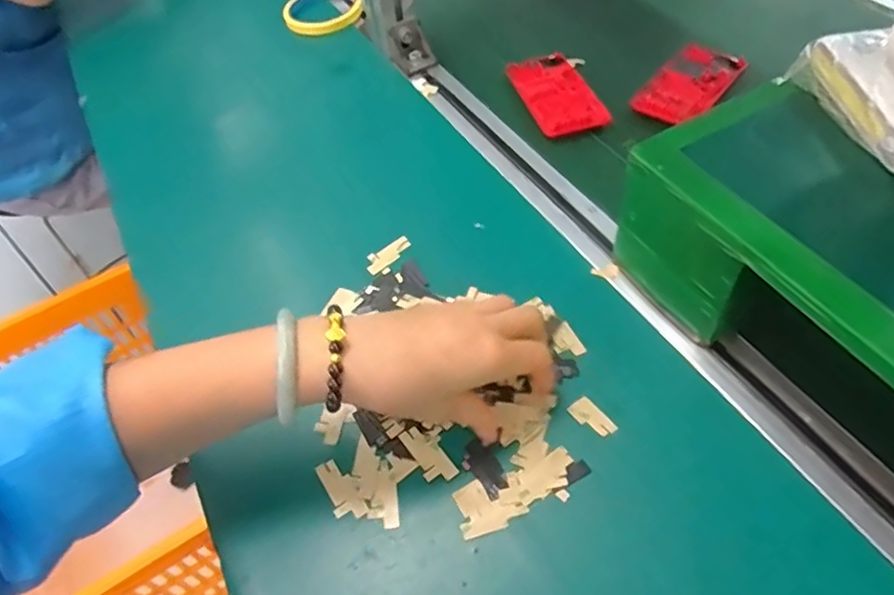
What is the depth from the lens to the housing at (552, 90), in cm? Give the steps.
Opposite edges: (505, 67), (611, 121)
True size across the line of sight ≈ 11.0 cm
Size in the image = √((611 − 505)² + (121 − 67)²) = 119 px
Focal length ≈ 610 px
Depth = focal length × true size ÷ size in the image = 610 × 11.0 ÷ 119 = 56.4 cm
